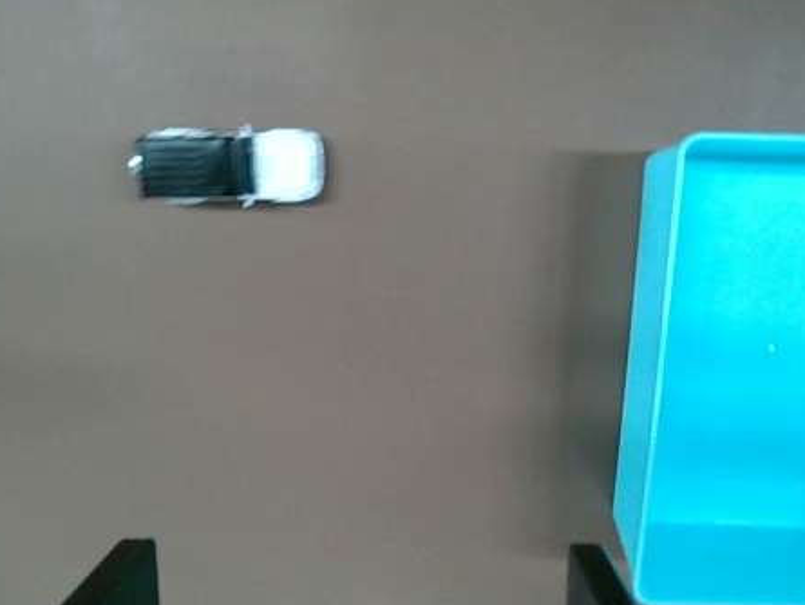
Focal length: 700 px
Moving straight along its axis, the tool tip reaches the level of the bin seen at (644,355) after 315 millimetres.
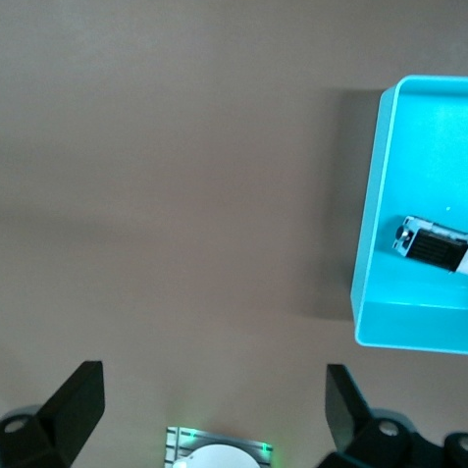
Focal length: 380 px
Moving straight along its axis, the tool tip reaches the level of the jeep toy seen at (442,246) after 284 millimetres.
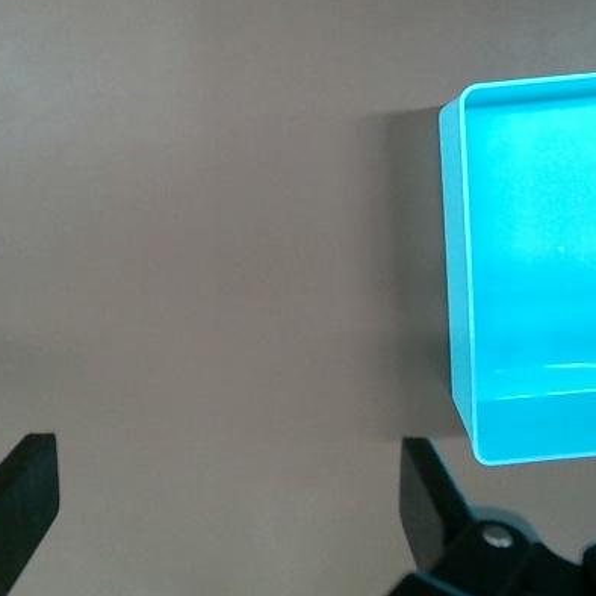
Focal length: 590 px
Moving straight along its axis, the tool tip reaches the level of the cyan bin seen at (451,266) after 371 millimetres.
